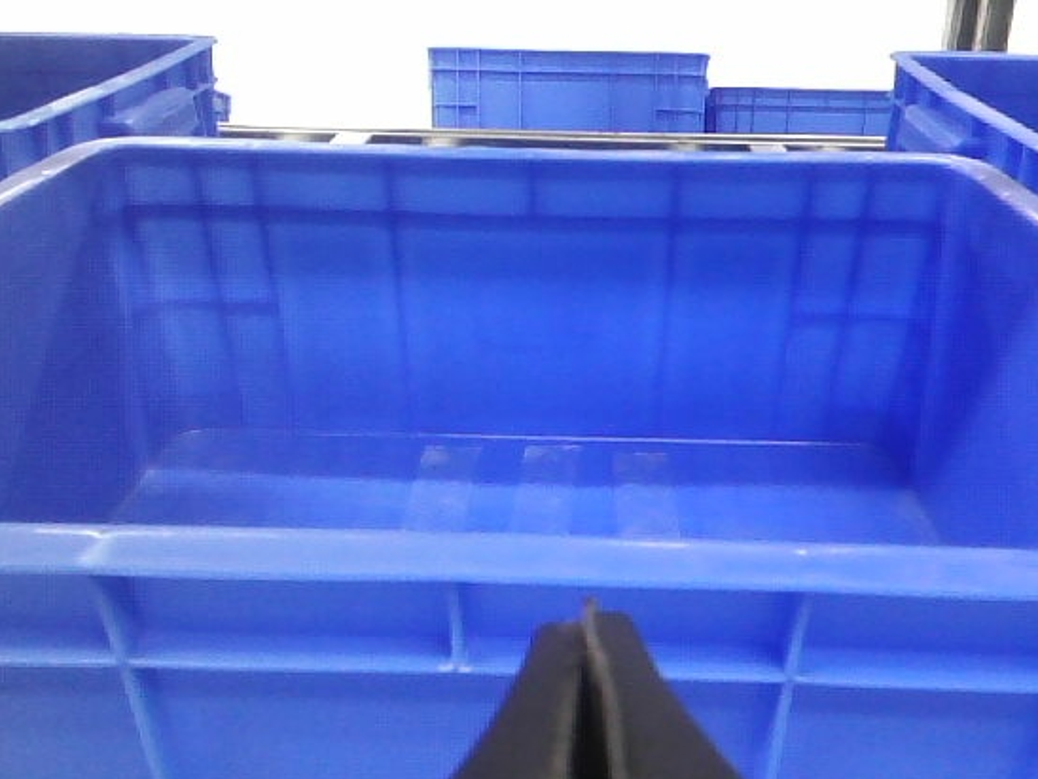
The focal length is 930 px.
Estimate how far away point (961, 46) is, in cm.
185.8
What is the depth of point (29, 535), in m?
0.18
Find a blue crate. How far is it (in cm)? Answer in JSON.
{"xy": [485, 90], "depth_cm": 144.3}
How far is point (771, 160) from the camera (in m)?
0.45
